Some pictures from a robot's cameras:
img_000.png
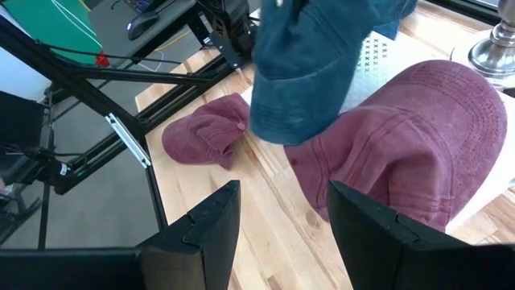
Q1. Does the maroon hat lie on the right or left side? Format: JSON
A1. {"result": "right"}

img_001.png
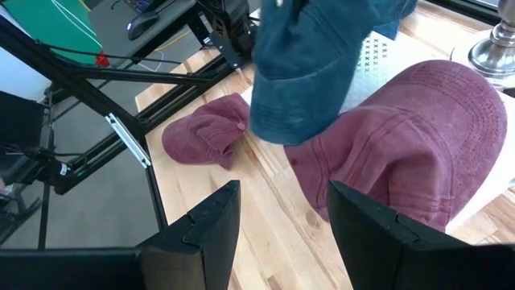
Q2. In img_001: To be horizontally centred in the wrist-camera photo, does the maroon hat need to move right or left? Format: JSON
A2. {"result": "left"}

